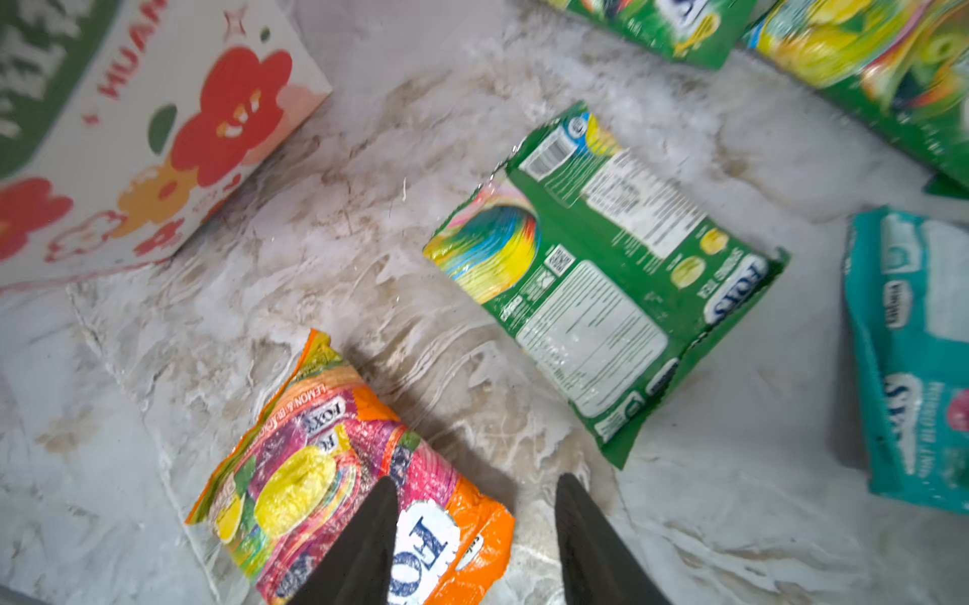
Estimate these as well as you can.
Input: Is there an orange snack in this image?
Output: Yes
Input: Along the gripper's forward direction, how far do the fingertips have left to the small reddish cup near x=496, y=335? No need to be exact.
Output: I can't see the small reddish cup here.
